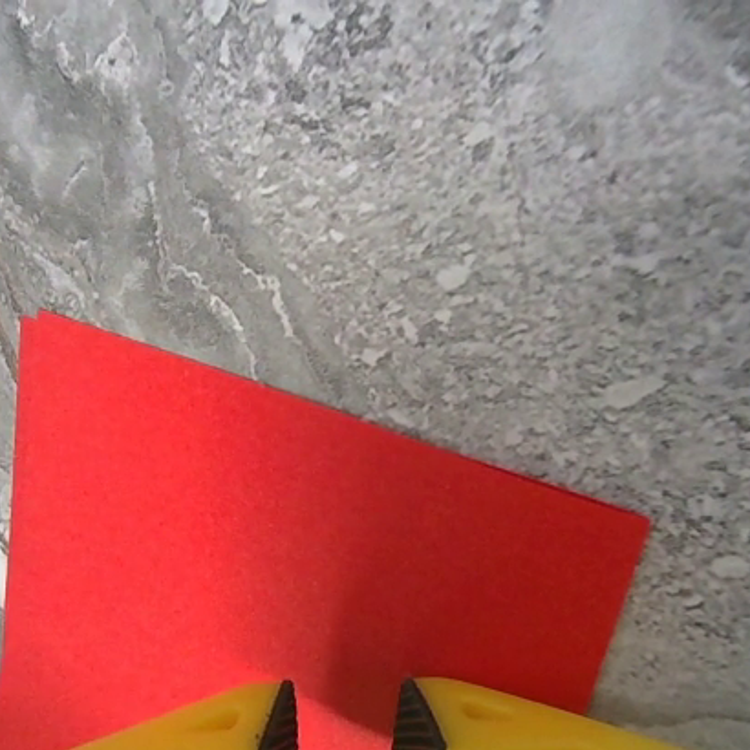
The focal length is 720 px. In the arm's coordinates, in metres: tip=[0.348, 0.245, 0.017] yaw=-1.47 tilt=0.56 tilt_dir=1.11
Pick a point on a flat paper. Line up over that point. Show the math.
Flat paper: at (306, 529)
Going straight down, the gripper lands at: (361, 701)
Error right in the image ≈ -0.007 m
Error up in the image ≈ 0.024 m
Image right, in the arm's axes = (cos(yaw), sin(yaw)) = (cos(-1.47), sin(-1.47)) = (0.101, -0.995)
Image up, in the arm's axes = (-sin(yaw), cos(yaw)) = (0.995, 0.101)
Move = error right * image right + error up * image up = -0.007 * (0.101, -0.995) + 0.024 * (0.995, 0.101) = (0.023, 0.009) m
Target = tip + move = (0.348, 0.245) + (0.023, 0.009) = (0.371, 0.254) m
Distance to move = sqrt(0.023^2 + 0.009^2) = 0.025 m
Lined up before moving (within 0.02 m)? 0.025 >= 0.02, so no
